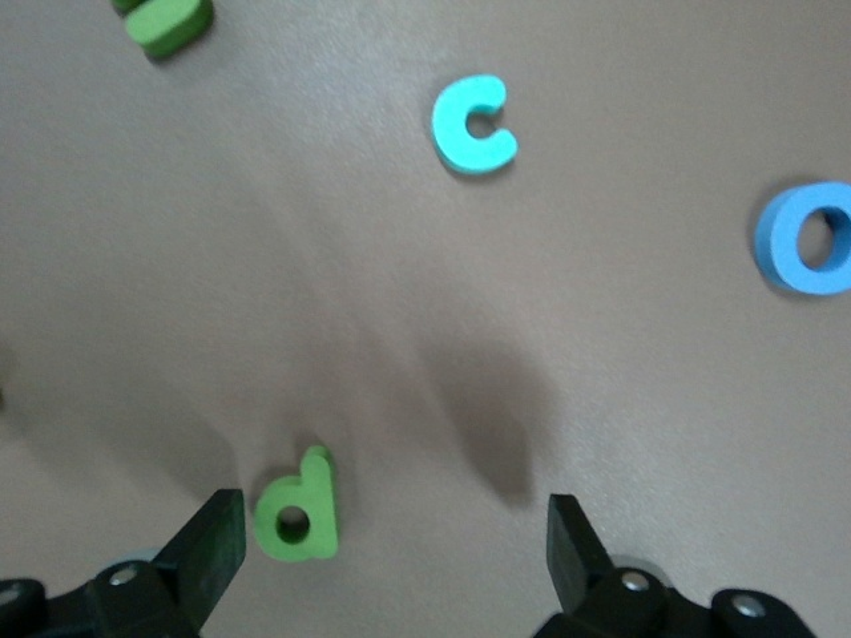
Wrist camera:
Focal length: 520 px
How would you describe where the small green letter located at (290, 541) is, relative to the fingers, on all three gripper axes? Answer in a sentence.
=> That's 1.2 inches left, 0.1 inches down and 0.5 inches back.
